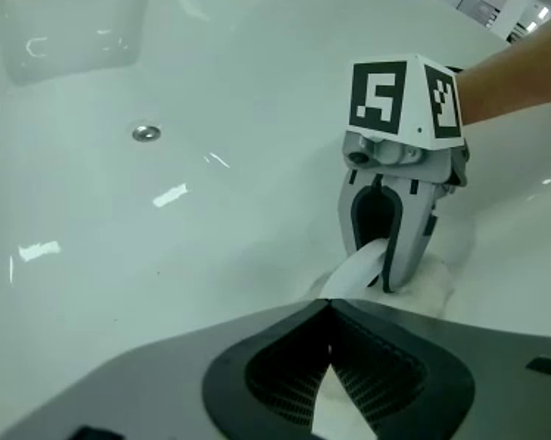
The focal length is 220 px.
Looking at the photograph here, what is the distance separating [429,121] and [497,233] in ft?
0.880

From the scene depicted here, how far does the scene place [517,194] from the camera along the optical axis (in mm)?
197

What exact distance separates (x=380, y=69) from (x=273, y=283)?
0.322 meters

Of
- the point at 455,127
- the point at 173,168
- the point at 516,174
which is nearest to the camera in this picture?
the point at 455,127

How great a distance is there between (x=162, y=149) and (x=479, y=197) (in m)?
0.608

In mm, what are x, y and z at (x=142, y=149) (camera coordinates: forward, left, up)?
(461, 299, 146)

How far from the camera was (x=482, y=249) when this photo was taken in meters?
0.245

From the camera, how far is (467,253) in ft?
0.853

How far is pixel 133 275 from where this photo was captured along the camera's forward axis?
1.032 feet

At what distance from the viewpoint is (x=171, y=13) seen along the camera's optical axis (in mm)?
513

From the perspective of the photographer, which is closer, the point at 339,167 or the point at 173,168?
the point at 339,167

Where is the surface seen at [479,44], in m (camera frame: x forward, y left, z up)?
(0.158, -0.255, 0.227)

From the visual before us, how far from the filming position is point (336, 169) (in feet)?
1.154

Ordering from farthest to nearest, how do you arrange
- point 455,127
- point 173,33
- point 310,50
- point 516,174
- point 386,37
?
point 173,33 → point 310,50 → point 386,37 → point 516,174 → point 455,127

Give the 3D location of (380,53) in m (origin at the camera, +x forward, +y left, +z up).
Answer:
(0.246, -0.144, 0.244)

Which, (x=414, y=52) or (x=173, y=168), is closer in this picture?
(x=414, y=52)

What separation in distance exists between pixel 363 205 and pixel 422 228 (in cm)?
6.4

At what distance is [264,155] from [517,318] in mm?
555

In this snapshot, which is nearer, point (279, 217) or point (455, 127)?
point (455, 127)

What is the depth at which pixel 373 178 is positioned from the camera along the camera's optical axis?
0.183 meters

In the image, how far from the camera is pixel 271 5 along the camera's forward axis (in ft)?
1.047

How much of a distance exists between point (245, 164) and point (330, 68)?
0.247m

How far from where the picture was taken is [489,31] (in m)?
0.141
